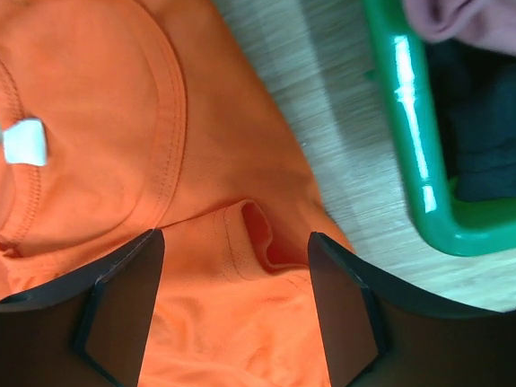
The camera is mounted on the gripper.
If I wanted my jaws lined up with the orange cloth at (170, 138), how far would I slide sideways, in cm? -> 3.1cm to the left
Align with the white tag at (24, 138): left or right? -> left
How much more must the gripper move forward for its fingers to be level with the orange cloth at (170, 138), in cm? -> roughly 4.6cm
Is the white tag at (24, 138) beyond where the jaws end up after a 10cm advance along their pointing direction? Return a boolean. -> false
